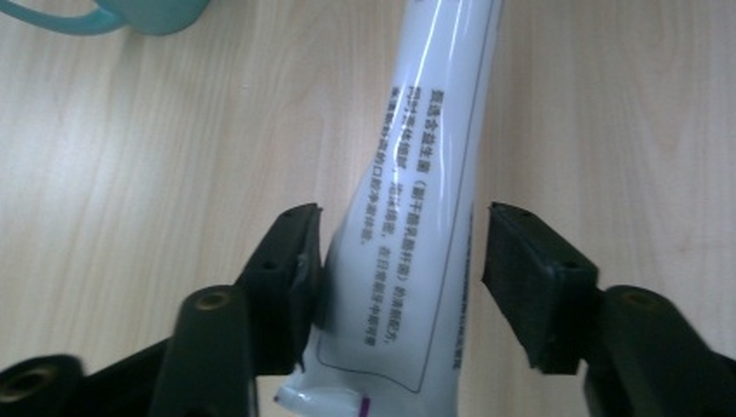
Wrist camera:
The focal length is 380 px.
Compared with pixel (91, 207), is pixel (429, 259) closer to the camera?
Yep.
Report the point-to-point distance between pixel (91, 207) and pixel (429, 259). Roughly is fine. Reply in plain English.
Somewhere around 214 mm.
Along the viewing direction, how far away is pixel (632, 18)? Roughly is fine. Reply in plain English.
That's 181 mm.
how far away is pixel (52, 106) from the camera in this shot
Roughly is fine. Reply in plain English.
The depth is 239 mm.
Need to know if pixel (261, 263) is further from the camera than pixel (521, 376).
Nope.
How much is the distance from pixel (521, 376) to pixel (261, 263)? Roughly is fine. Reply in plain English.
About 133 mm, straight-line.
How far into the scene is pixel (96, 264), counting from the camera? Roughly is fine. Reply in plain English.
The camera is 207 mm from pixel (96, 264).
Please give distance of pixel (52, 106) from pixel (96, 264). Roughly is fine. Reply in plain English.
Somewhere around 114 mm.
